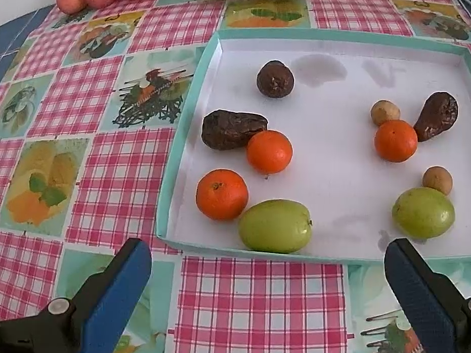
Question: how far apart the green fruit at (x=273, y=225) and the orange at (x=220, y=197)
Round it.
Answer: 4 centimetres

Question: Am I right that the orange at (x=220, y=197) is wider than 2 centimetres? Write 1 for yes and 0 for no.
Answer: 1

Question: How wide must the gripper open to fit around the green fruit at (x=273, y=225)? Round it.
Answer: 5 centimetres

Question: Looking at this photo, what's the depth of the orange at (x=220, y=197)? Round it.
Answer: 22 centimetres

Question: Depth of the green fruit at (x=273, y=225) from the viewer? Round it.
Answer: 20 centimetres

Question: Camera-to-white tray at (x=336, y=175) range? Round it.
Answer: 25 centimetres

